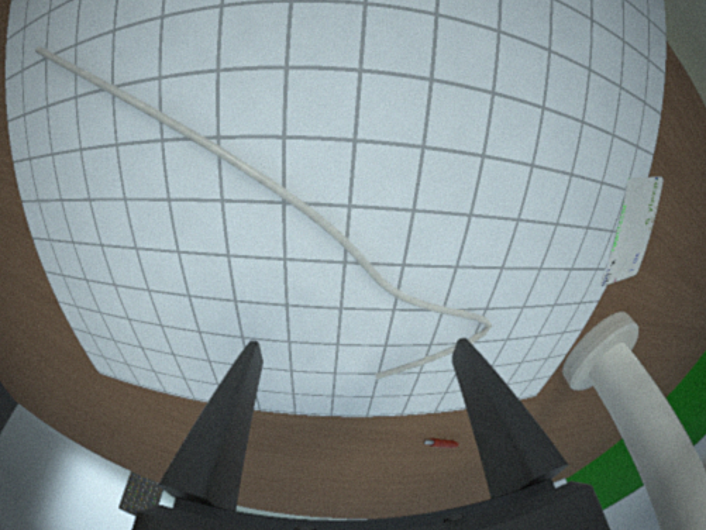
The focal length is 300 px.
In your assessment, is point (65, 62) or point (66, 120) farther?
point (66, 120)

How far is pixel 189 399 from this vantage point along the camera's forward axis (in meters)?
0.22

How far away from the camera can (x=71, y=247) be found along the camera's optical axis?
5.38 inches

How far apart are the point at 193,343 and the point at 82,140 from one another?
149mm

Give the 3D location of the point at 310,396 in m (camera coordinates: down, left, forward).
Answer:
(0.103, 0.032, 0.215)

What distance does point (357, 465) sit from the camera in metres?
0.31

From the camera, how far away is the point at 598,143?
0.12m

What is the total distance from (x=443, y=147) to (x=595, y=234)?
128 mm

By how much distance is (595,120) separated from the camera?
4.39 inches

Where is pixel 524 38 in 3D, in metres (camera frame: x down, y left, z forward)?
(-0.101, -0.082, 0.092)

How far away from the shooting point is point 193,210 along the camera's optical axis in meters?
0.13

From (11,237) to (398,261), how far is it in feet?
1.01

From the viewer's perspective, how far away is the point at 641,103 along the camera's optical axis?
0.10 metres

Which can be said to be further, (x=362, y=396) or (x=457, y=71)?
(x=362, y=396)

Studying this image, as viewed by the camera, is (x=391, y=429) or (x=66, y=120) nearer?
(x=66, y=120)

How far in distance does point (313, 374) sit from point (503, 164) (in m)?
0.18

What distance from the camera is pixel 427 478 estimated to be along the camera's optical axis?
1.198 feet
